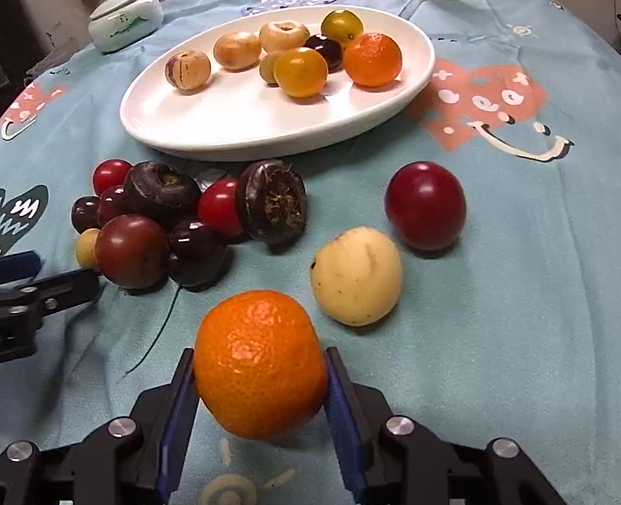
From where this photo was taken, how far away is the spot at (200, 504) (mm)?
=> about 110 millimeters
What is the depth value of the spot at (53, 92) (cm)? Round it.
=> about 42 centimeters
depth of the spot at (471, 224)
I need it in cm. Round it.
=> about 17 centimeters
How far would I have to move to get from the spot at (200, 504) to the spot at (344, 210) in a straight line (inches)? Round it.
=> about 6 inches
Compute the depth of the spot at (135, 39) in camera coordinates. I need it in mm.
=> about 477 millimeters
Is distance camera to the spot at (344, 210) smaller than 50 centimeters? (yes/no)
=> yes
